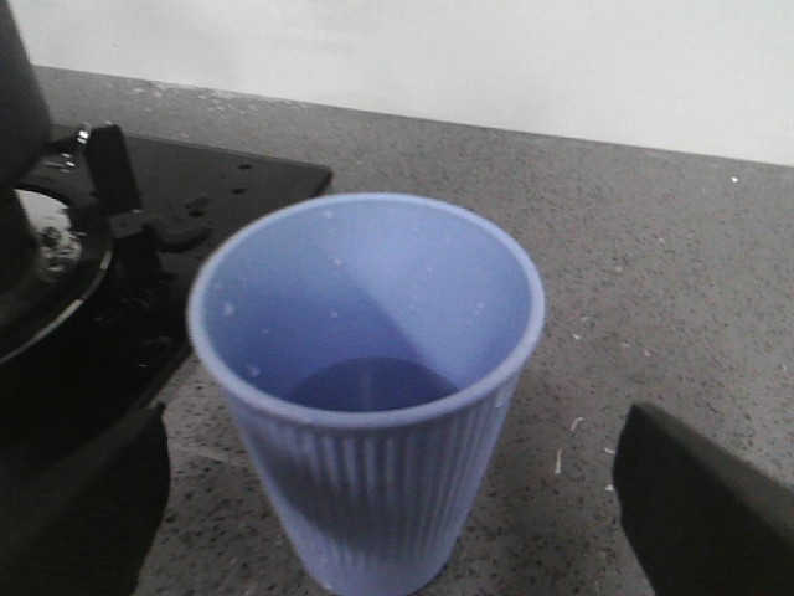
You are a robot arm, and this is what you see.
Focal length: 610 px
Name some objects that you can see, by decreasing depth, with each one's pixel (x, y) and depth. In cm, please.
black gas stove: [122, 226]; 33.3 cm
blue plastic cup: [367, 353]; 21.0 cm

